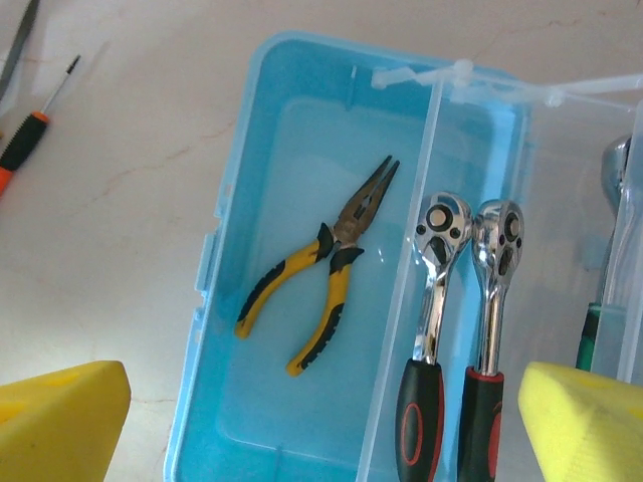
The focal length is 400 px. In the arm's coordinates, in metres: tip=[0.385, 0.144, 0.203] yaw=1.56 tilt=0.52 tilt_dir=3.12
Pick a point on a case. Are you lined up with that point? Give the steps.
Case: at (225, 202)
Going straight down, the gripper lands at: (321, 304)
Offset right in the picture ≈ -0.053 m
Offset up in the picture ≈ 0.060 m
Picture right, in the arm's axes = (cos(yaw), sin(yaw)) = (cos(1.56), sin(1.56)) = (0.011, 1.000)
Picture up, in the arm's axes = (-sin(yaw), cos(yaw)) = (-1.000, 0.011)
Move = offset right × picture right + offset up × picture up = -0.053 × (0.011, 1.000) + 0.060 × (-1.000, 0.011) = (-0.061, -0.052) m
Target = tip + move = (0.385, 0.144) + (-0.061, -0.052) = (0.324, 0.092) m
Length of the move = √((-0.061)² + (-0.052)²) = 0.080 m
Lined up (within 0.02 m)? 0.080 ≥ 0.02, so no
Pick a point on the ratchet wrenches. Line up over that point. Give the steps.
Ratchet wrenches: at (434, 291)
Going straight down, the gripper lands at: (321, 304)
Offset right in the picture ≈ 0.054 m
Offset up in the picture ≈ 0.015 m
Picture right, in the arm's axes = (cos(yaw), sin(yaw)) = (cos(1.56), sin(1.56)) = (0.011, 1.000)
Picture up, in the arm's axes = (-sin(yaw), cos(yaw)) = (-1.000, 0.011)
Move = offset right × picture right + offset up × picture up = 0.054 × (0.011, 1.000) + 0.015 × (-1.000, 0.011) = (-0.014, 0.054) m
Target = tip + move = (0.385, 0.144) + (-0.014, 0.054) = (0.371, 0.198) m
Length of the move = √((-0.014)² + 0.054²) = 0.056 m
Lined up to begin with (within 0.02 m)? 0.056 ≥ 0.02, so no
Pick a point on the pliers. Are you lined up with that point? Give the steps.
Pliers: at (339, 288)
Going straight down, the gripper lands at: (321, 304)
Offset right in the picture ≈ 0.011 m
Offset up in the picture ≈ 0.011 m
Picture right, in the arm's axes = (cos(yaw), sin(yaw)) = (cos(1.56), sin(1.56)) = (0.011, 1.000)
Picture up, in the arm's axes = (-sin(yaw), cos(yaw)) = (-1.000, 0.011)
Move = offset right × picture right + offset up × picture up = 0.011 × (0.011, 1.000) + 0.011 × (-1.000, 0.011) = (-0.011, 0.011) m
Target = tip + move = (0.385, 0.144) + (-0.011, 0.011) = (0.374, 0.155) m
Length of the move = √((-0.011)² + 0.011²) = 0.016 m
Lined up (within 0.02 m)? 0.016 < 0.02, so yes
